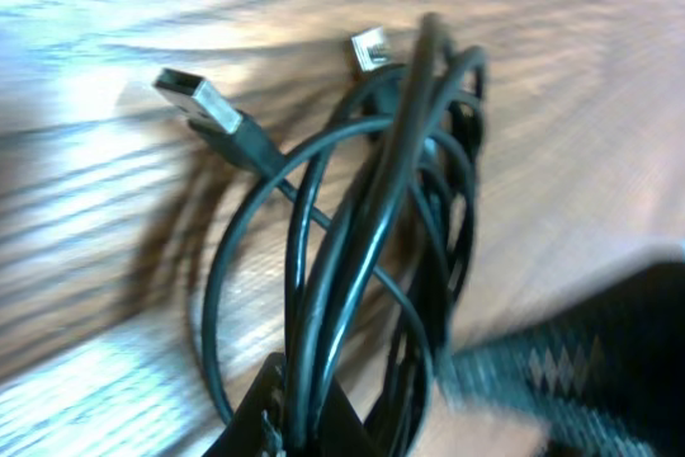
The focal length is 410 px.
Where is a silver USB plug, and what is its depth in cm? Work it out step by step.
Position in the image: (190, 93)
Edge pixels: (163, 69), (234, 129)
Size in pixels = √((234 − 163)² + (129 − 69)²) = 93 px
True size ≈ 1.9 cm
Distance from the camera = focal length × true size ÷ size in pixels = 410 × 1.9 ÷ 93 = 8.4 cm
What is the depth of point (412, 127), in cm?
7.9
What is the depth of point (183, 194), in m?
0.103
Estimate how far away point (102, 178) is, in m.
0.090
